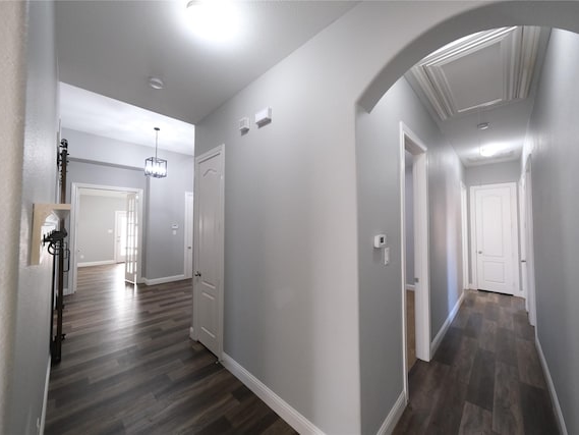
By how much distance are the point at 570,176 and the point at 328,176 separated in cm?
137

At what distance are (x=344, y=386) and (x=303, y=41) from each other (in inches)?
90.4

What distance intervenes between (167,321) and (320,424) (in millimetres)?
2716

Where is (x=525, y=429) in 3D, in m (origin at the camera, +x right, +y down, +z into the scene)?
(1.70, 1.53, 1.75)

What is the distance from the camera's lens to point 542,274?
2.37 m

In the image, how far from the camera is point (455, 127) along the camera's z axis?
10.9 feet

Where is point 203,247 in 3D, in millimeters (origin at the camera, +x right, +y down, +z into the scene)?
(-1020, 346, 2708)

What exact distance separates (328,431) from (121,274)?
7074mm

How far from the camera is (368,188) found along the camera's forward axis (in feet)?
5.00

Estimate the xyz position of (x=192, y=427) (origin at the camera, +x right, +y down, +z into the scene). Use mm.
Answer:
(-693, 1494, 1643)

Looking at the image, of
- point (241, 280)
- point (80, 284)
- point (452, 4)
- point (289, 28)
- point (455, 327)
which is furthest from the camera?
point (80, 284)

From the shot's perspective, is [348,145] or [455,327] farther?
[455,327]

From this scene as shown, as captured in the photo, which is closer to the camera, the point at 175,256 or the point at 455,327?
the point at 455,327

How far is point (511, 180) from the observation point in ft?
16.3

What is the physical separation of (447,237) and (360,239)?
110 inches

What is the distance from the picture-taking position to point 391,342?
68.9 inches

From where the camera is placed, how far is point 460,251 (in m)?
4.54

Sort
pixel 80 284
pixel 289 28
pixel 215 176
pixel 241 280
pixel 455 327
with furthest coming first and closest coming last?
pixel 80 284
pixel 455 327
pixel 215 176
pixel 241 280
pixel 289 28

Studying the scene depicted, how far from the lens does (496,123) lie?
3.25 metres

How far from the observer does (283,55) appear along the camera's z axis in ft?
5.96

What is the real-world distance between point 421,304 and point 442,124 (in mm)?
2359

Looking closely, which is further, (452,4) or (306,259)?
(306,259)

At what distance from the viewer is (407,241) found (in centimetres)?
546
